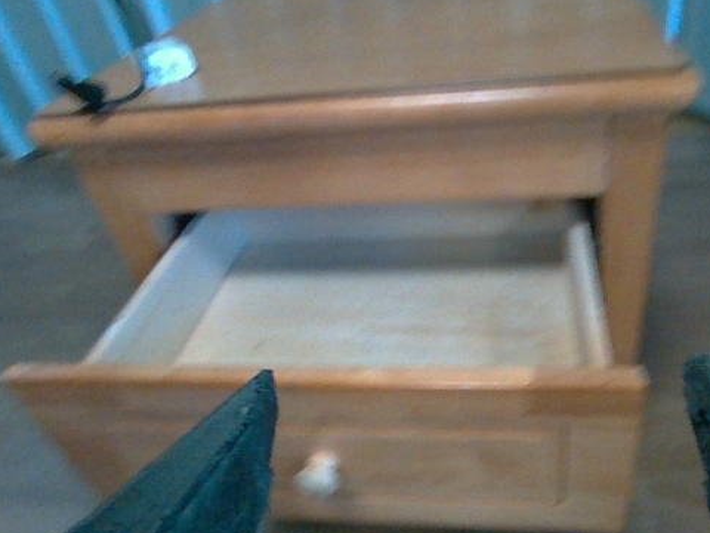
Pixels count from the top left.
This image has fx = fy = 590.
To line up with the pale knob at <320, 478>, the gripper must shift left.
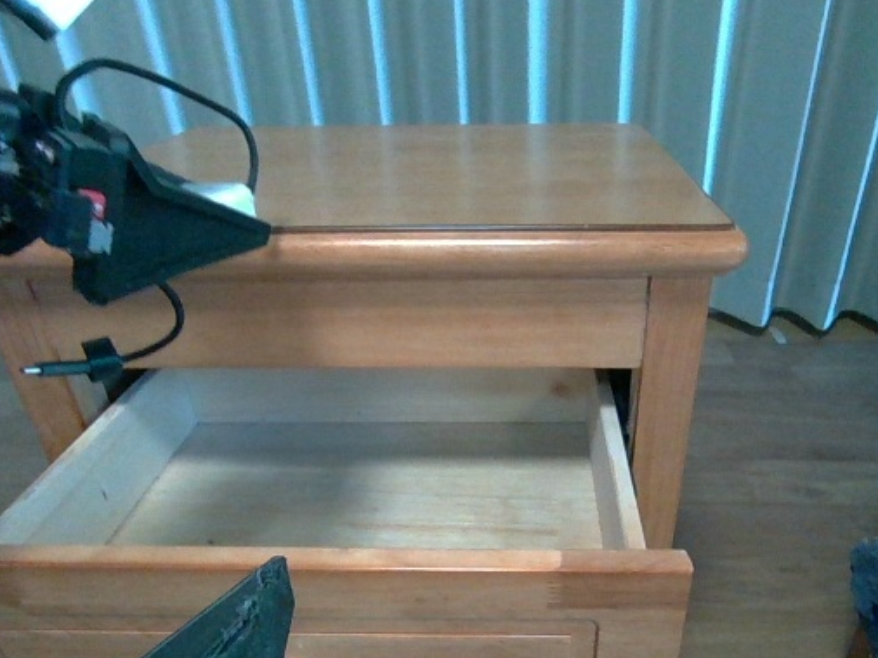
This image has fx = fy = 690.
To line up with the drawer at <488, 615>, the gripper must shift left.
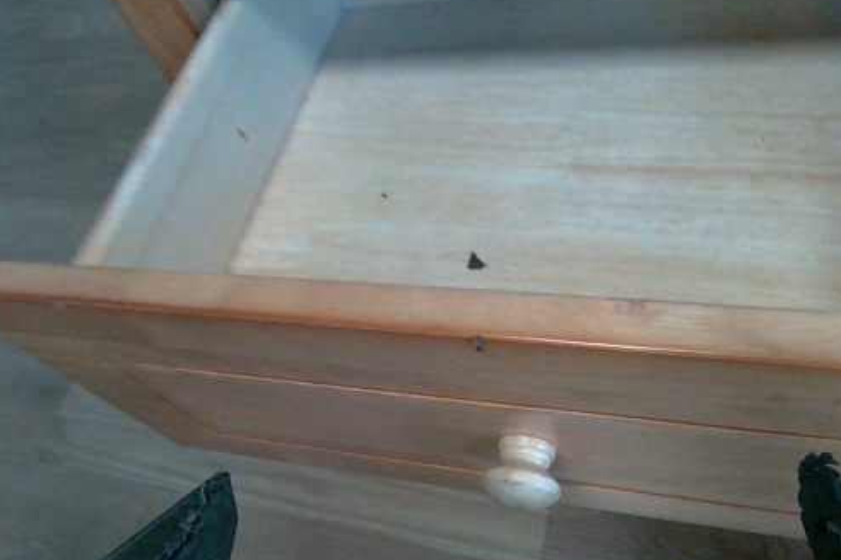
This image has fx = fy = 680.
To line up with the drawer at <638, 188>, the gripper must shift right.
